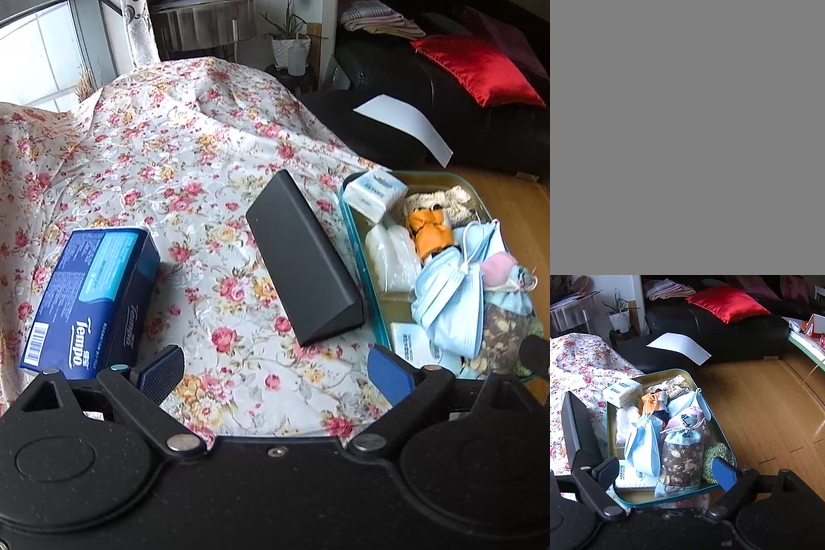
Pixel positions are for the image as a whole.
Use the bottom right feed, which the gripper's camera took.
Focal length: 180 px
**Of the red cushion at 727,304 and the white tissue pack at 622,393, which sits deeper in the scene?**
The red cushion

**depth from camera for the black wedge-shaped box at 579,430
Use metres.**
Around 0.272 metres

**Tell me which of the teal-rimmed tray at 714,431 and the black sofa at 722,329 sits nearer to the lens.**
The teal-rimmed tray

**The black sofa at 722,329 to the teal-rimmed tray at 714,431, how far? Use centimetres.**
Around 81.2 centimetres

